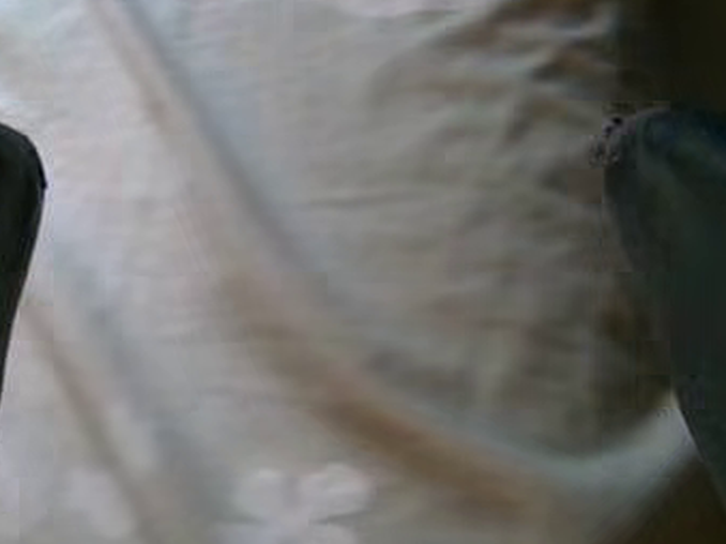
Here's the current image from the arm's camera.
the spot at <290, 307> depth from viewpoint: 10.3 in
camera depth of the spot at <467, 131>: 11.4 in
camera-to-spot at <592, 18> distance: 12.6 in
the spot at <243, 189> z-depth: 11.9 in
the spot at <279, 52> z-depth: 13.5 in
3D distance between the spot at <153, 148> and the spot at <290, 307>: 4.3 in
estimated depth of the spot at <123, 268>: 11.7 in
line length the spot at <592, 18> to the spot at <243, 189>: 5.7 in
